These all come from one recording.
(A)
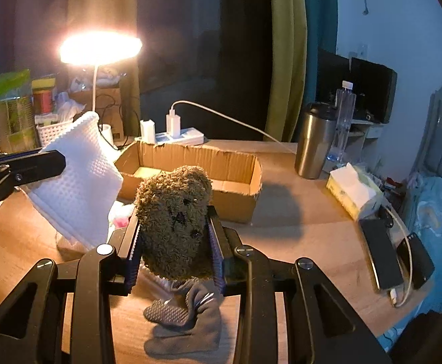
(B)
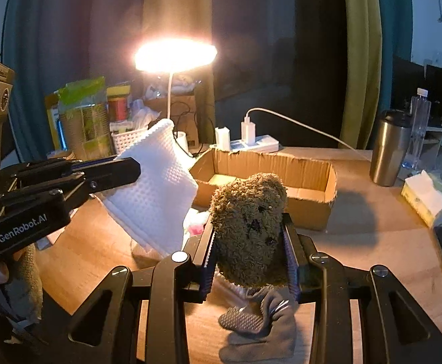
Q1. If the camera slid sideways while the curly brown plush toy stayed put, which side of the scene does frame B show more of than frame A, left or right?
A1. Left.

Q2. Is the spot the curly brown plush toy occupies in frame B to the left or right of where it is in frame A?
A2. Right.

